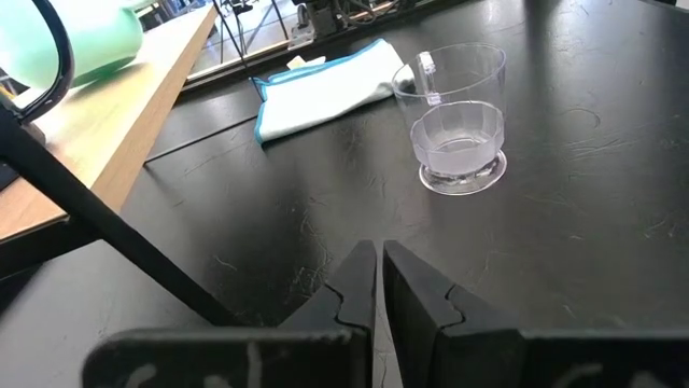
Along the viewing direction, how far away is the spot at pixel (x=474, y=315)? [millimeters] 61 mm.
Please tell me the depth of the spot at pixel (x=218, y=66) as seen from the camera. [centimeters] 68.9 cm.
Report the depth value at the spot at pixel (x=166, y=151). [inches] 19.8 in.
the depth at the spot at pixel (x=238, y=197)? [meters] 0.350 m.
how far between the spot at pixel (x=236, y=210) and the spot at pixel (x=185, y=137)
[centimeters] 24.8 cm.
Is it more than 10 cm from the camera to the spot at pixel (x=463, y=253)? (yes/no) Yes.
